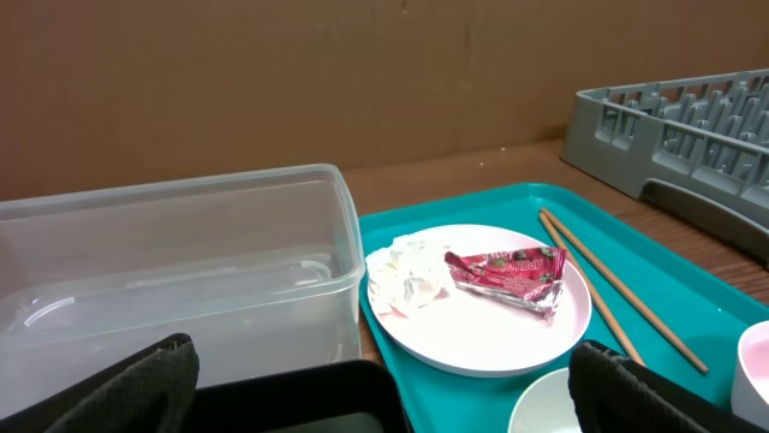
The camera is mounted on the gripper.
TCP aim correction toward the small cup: 21 centimeters right; 11 centimeters down
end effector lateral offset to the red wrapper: 11 centimeters right
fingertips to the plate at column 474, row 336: 23 centimeters
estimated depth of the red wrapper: 33 centimeters
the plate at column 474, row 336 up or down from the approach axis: down
